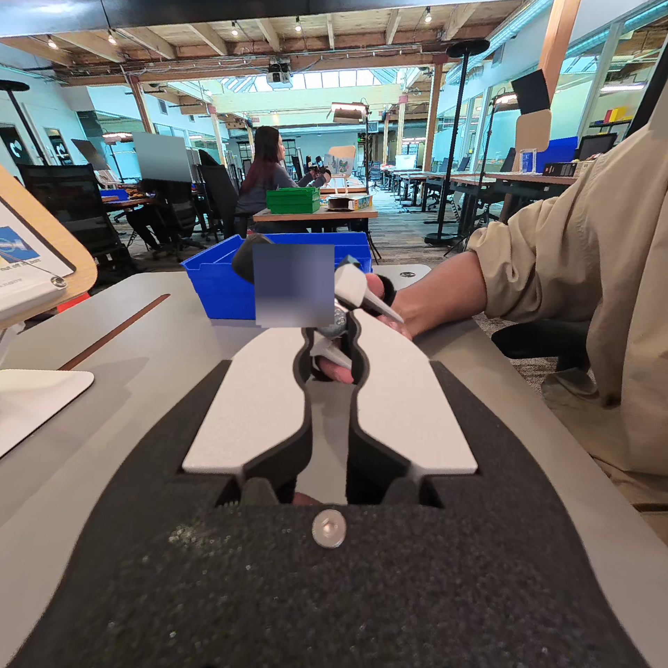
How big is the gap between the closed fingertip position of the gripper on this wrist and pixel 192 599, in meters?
0.115

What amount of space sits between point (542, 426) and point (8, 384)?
0.611 metres

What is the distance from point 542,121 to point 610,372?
7.630 ft

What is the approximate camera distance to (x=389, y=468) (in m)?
0.067

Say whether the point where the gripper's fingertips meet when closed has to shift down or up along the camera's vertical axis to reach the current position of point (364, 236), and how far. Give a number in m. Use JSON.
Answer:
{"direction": "up", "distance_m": 0.191}

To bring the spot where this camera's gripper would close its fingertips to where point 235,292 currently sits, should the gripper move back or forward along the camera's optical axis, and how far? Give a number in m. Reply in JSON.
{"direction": "forward", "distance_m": 0.306}

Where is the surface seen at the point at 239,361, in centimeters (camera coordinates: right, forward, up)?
(-3.1, 9.4, -0.9)

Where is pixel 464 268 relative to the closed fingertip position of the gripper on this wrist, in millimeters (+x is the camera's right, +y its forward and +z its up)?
(198, 278, 90)

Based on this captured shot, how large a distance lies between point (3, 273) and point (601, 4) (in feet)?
19.609

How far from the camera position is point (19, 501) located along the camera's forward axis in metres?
0.225

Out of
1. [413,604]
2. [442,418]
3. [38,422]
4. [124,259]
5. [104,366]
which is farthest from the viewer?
[124,259]

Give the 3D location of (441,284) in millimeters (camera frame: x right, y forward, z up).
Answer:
(157, 410, 73)

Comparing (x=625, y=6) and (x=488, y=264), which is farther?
(x=625, y=6)

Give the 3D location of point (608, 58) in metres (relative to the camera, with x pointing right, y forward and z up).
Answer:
(3.395, 3.464, 3.400)

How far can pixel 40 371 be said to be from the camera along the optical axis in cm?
37.0

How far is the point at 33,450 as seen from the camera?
26.8 centimetres

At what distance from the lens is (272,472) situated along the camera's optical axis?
0.222ft

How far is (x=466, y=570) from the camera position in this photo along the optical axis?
1.74 inches

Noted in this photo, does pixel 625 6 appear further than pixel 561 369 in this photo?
Yes

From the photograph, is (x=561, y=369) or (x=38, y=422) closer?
(x=38, y=422)

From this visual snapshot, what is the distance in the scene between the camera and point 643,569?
0.173 meters

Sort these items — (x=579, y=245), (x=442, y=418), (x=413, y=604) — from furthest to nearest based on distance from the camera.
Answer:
(x=579, y=245)
(x=442, y=418)
(x=413, y=604)

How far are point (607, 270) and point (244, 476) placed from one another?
16.69 inches

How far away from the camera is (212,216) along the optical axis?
3.433m

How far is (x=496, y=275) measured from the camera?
400 mm

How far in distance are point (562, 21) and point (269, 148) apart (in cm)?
336.1

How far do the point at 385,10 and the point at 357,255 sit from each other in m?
6.527
